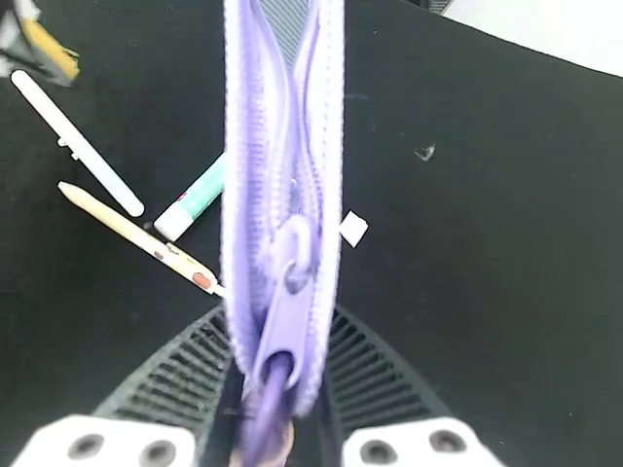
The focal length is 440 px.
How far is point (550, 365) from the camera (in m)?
0.382
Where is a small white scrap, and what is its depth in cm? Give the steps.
Pixel: (353, 229)
Edges: (344, 239), (361, 217)
Size in the image = sqrt((361 - 344)^2 + (239 - 217)^2) = 28 px
Physical size ≈ 2.5 cm
Depth = focal length * physical size / size in the image = 440 * 2.5 / 28 = 39.3 cm
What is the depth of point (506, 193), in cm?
42.2
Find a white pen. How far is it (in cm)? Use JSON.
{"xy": [79, 146], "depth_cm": 33.2}
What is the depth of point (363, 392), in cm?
9.0
